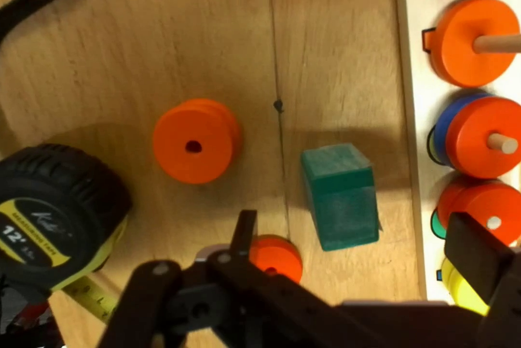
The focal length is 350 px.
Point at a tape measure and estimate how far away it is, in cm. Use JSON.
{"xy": [55, 198], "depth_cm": 14.7}
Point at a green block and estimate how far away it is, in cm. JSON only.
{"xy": [337, 174], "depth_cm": 15.2}
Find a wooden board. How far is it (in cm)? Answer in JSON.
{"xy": [430, 92], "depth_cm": 17.1}
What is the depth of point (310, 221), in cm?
20.3
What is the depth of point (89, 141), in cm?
17.7
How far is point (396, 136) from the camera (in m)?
0.19
